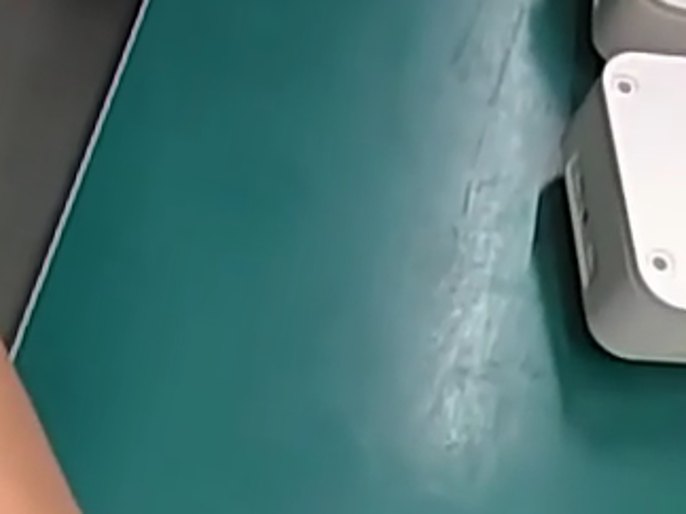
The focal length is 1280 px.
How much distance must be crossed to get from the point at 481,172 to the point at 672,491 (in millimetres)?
133

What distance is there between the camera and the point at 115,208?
476 millimetres

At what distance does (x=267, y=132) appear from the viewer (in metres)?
0.505

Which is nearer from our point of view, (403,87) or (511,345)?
(511,345)

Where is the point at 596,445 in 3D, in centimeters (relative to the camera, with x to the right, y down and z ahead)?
(8.7, 6.4, 45.3)

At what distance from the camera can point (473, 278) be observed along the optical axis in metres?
0.469

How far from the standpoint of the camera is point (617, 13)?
0.479m

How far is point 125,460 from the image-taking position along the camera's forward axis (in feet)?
1.384

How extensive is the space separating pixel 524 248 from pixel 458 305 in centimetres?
3.5

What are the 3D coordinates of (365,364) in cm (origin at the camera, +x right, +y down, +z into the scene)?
(0.8, 3.7, 45.1)

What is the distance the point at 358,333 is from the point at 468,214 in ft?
0.214

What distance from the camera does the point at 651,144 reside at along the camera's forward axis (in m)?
0.438

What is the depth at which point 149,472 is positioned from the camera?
41.9 cm

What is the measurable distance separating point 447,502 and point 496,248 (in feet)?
0.317

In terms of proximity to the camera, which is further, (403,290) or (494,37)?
(494,37)

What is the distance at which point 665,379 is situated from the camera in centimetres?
46.5

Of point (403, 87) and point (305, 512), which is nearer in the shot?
point (305, 512)

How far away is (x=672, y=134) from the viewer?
439 mm

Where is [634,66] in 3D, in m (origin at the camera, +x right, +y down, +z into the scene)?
(0.101, -0.067, 0.449)

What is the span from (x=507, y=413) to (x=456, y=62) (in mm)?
149

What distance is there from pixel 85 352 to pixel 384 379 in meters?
0.106
